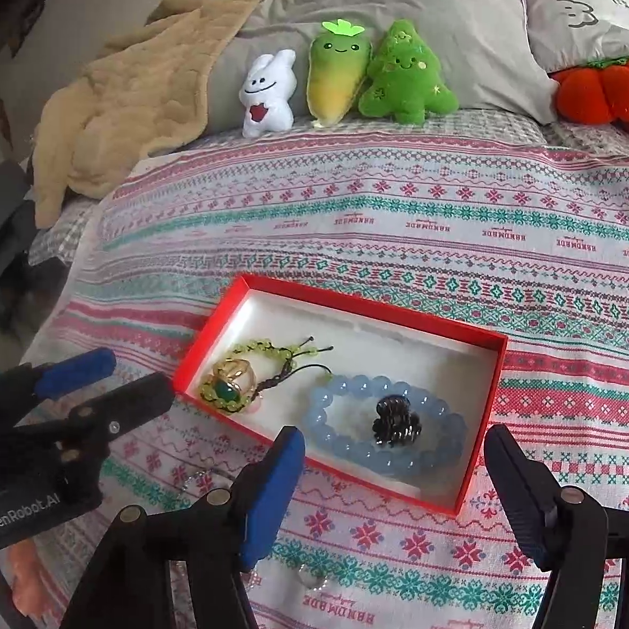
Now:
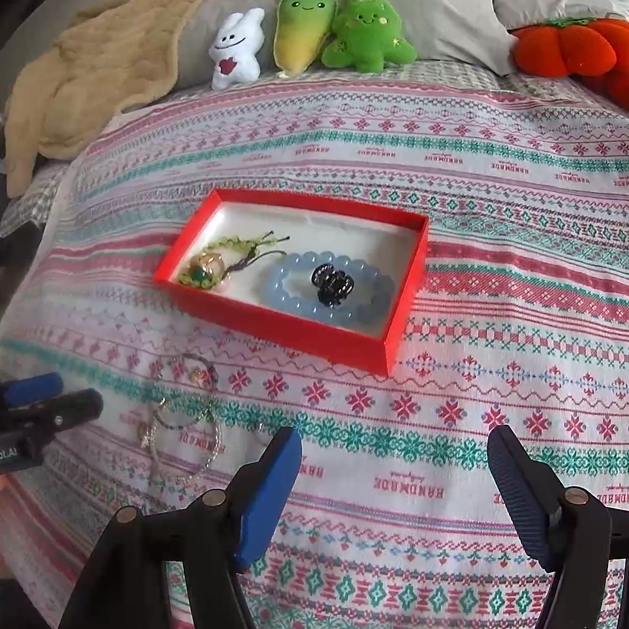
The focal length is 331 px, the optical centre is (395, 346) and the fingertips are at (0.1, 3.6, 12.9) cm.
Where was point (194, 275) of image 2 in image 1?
[218, 390]
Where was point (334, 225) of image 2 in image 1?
[387, 335]
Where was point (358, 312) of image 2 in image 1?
[422, 460]
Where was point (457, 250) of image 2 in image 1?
[529, 360]
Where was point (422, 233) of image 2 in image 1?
[499, 357]
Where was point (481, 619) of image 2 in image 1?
out of view
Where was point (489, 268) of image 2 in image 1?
[565, 384]
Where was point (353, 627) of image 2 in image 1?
out of view
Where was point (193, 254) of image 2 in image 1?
[218, 356]
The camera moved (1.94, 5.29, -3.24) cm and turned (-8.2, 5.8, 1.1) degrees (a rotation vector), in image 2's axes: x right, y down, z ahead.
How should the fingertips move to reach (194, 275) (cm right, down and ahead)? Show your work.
Same point in image 1: (218, 390)
Lens distortion: too large to triangulate
Depth ~ 19.5 cm
Right of the camera ~ -13.9 cm
Down from the camera ~ -4.9 cm
From the fingertips = (right, down, depth) - fingertips = (-13.9, -4.9, 19.5) - (0.1, 3.6, 12.9) = (-14.0, -8.5, 6.6) cm
Would closing now pinch that exact spot? no
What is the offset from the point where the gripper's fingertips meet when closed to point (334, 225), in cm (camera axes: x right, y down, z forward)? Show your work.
Same point in image 1: (387, 335)
Lens distortion: too large to triangulate
Depth ~ 22.1 cm
Right of the camera ~ -4.3 cm
Down from the camera ~ -8.5 cm
From the fingertips = (right, down, depth) - fingertips = (-4.3, -8.5, 22.1) - (0.1, 3.6, 12.9) = (-4.4, -12.1, 9.2) cm
Would closing now pinch that exact spot? no
